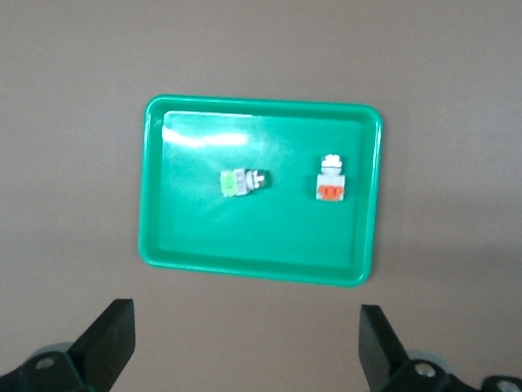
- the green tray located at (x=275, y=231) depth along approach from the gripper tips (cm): 39.8
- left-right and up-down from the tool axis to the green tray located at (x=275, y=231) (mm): right by 16, down by 47
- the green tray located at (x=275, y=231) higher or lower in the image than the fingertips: higher
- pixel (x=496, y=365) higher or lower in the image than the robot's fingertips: lower
